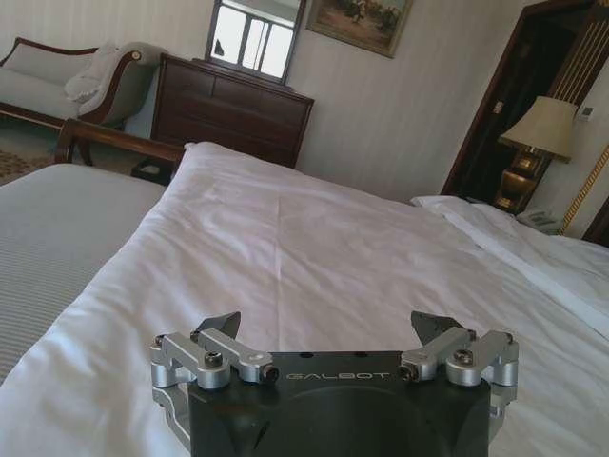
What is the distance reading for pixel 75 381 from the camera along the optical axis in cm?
39.6

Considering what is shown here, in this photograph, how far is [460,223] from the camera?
1.562 m

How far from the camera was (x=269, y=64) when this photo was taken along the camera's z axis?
10.329 feet

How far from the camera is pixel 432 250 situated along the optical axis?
1.116m

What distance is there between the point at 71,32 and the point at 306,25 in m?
1.874

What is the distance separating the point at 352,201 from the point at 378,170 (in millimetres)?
2348

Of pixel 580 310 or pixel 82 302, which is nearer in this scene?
pixel 82 302

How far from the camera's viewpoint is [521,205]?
97.95 inches

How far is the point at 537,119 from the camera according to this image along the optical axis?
223.8cm

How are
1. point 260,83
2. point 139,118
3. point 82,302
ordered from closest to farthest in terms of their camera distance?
1. point 82,302
2. point 260,83
3. point 139,118

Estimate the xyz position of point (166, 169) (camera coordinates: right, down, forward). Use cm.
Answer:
(-106.1, -47.9, 285.2)

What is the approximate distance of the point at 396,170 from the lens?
11.977ft

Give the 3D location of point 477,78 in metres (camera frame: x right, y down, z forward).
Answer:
(1.564, -1.401, 3.375)

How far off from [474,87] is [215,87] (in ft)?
7.600

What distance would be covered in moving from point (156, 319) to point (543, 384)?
2.238ft

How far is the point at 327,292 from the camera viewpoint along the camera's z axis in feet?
2.363

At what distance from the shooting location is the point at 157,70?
2913 millimetres

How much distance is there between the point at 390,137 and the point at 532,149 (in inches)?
54.88

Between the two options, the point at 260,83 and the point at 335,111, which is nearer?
the point at 260,83

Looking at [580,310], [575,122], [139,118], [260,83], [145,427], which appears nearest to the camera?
[145,427]

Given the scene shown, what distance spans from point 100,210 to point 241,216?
492 mm

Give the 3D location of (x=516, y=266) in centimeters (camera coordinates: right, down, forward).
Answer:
(70.4, 11.1, 123.9)

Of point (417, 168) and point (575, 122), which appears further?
point (417, 168)
